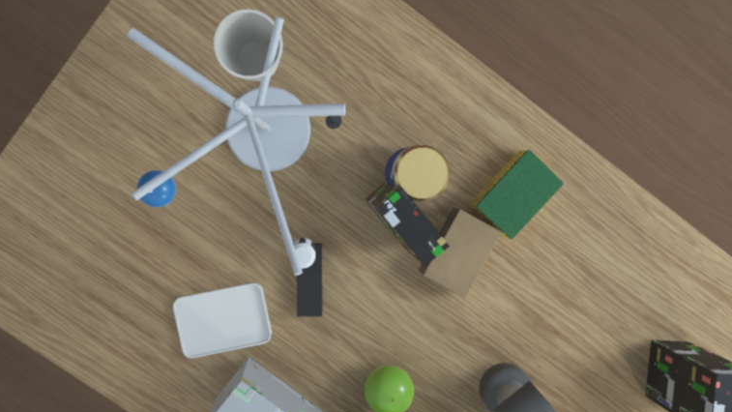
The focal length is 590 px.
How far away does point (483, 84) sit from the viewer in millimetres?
888

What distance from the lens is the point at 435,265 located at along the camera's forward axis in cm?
85.4

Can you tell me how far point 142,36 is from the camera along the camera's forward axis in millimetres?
642

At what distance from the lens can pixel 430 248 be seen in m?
0.712

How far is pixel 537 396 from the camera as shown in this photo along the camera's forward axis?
2.626 ft

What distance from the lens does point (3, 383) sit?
1.531 meters

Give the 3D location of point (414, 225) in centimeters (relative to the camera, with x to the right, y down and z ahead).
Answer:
(5.7, 2.4, 70.9)

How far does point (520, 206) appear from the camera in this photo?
86.3 centimetres

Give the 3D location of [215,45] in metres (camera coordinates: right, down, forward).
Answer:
(-0.162, -0.171, 0.635)

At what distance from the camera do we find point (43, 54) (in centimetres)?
148.7

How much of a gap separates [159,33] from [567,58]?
113.9 cm

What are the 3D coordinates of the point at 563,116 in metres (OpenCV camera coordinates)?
(0.531, -0.241, 1.615)

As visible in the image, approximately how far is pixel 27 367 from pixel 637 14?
1.869 metres

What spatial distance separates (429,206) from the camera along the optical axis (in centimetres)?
89.3

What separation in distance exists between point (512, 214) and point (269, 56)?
42.3cm

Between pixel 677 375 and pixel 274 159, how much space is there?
0.660 metres

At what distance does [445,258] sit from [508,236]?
98mm

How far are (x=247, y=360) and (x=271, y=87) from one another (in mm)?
401
